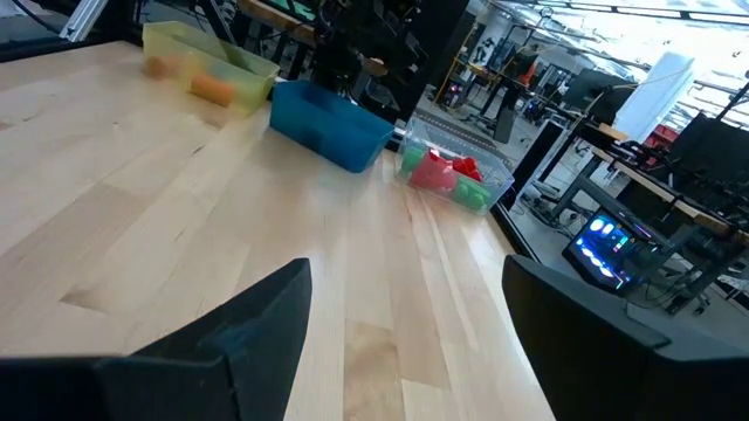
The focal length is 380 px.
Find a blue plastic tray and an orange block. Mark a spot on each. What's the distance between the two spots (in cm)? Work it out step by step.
Blue plastic tray: at (334, 128), depth ≈ 56.8 cm
Orange block: at (208, 87), depth ≈ 57.6 cm
Difference across the image ≈ 20.2 cm
Depth difference = 57.6 - 56.8 = 0.8 cm
Distance = √(difference across the image² + depth difference²) = √(20.2² + 0.8²) = 20.2 cm
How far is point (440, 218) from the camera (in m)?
0.59
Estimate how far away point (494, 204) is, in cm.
66.8
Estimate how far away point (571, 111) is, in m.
4.02
